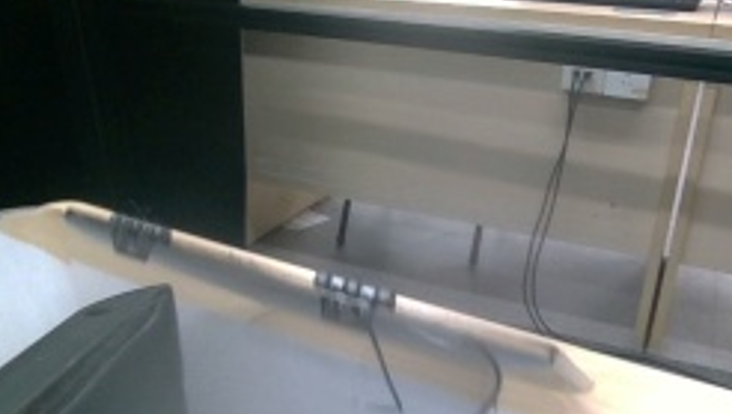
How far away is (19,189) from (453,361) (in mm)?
1436

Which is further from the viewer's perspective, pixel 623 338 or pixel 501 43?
pixel 623 338

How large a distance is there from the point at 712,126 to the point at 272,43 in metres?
1.029

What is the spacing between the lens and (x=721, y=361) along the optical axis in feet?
4.575

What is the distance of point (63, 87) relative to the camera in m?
1.465

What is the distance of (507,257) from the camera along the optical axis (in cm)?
188.7

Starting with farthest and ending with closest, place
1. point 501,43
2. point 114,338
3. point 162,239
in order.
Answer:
point 501,43 → point 162,239 → point 114,338

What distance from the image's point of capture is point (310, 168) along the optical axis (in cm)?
173.4

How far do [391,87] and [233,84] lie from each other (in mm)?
383

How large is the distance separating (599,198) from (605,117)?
0.580 ft

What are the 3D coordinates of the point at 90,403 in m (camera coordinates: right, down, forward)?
(-0.029, 0.021, 0.070)

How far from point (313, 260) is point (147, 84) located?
0.727 meters

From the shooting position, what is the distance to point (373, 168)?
5.339 ft

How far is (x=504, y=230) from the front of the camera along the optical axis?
58.91 inches

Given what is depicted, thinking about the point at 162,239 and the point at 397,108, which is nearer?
the point at 162,239

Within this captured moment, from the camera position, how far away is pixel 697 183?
125.7 cm

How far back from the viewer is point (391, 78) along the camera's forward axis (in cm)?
151.3

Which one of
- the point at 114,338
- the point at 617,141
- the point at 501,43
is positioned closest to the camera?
the point at 114,338

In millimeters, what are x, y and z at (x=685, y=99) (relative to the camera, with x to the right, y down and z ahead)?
(615, -207, 1205)

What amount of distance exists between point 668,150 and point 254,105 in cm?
103.6

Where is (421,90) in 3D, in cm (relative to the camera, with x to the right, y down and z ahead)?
(12.9, -25.9, 148.1)

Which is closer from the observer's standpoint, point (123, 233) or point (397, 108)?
point (123, 233)

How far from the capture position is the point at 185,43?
132.9cm
